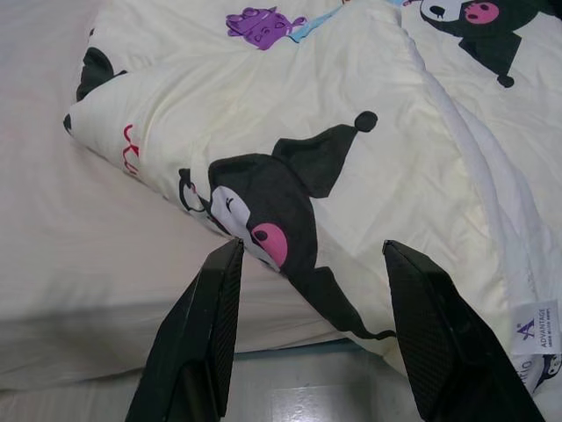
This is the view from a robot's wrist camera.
Of the pair the spot at <202, 89> and the spot at <402, 229>, the one farther out is the spot at <202, 89>.
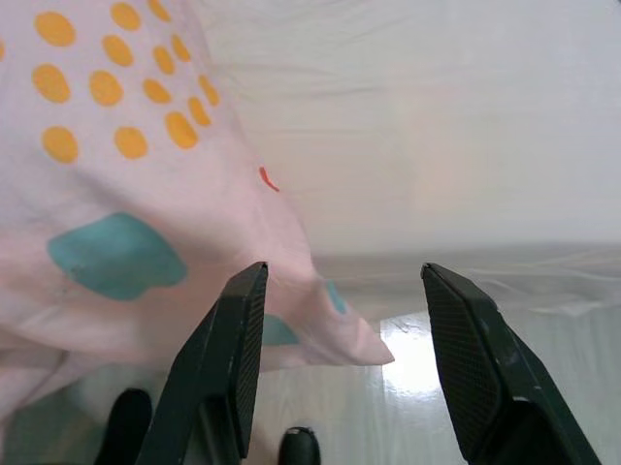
Of the pair the spot at <475, 99> and the spot at <168, 151>, the one farther out is the spot at <475, 99>.
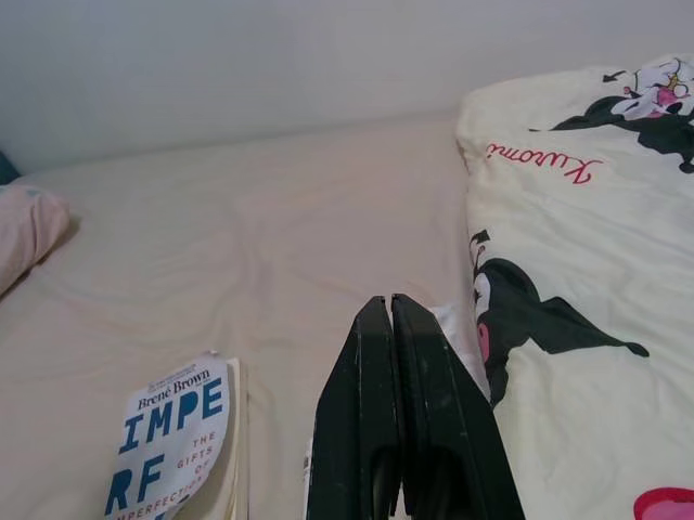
Of the pair the spot at <313, 79> and the spot at <342, 398>, the one farther out is the spot at <313, 79>.
